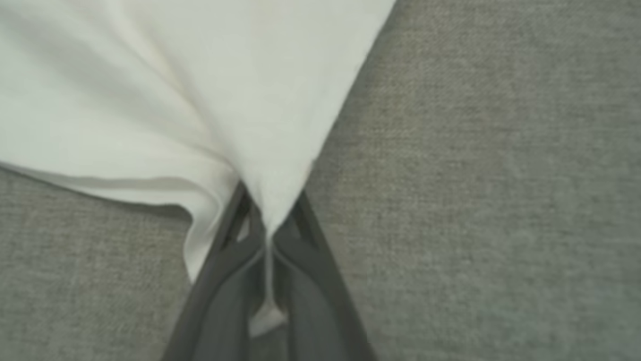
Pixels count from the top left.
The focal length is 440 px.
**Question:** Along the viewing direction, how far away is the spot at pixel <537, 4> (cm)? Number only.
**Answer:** 12.0

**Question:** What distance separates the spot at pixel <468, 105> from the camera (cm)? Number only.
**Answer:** 10.9

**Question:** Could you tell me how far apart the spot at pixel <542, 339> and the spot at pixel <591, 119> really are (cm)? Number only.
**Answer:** 5.0

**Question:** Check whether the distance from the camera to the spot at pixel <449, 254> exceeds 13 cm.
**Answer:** No

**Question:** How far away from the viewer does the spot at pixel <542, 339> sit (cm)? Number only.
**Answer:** 9.0

